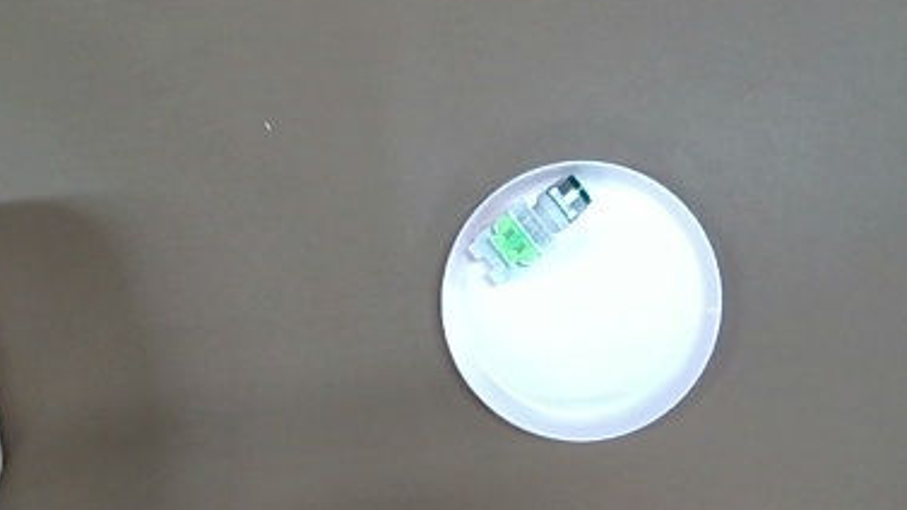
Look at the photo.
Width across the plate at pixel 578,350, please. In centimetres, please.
18 centimetres

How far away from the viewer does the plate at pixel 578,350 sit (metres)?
0.63 metres

